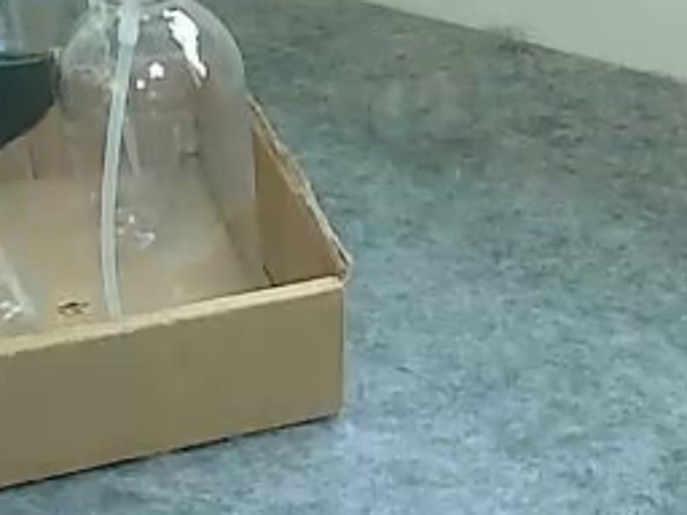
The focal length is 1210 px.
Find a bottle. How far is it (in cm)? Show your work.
Position in the image: (154, 87)
Edge pixels: (60, 62), (233, 40)
Size in the image = √((233 - 60)² + (62 - 40)²) = 174 px
Real size ≈ 3.8 cm
Distance = focal length × real size / size in the image = 1210 × 3.8 / 174 = 26.4 cm
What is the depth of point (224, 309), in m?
0.269
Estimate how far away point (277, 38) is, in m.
0.472
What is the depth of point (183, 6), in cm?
25.7
